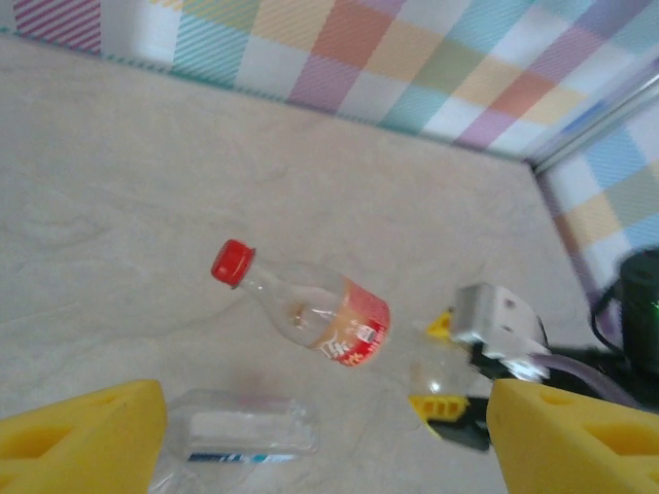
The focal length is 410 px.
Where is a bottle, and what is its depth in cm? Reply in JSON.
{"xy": [316, 308], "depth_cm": 28.0}
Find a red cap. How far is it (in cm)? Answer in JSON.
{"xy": [232, 262], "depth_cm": 26.7}
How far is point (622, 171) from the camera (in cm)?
76.8
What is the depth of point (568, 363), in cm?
25.2
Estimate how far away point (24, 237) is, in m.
0.375
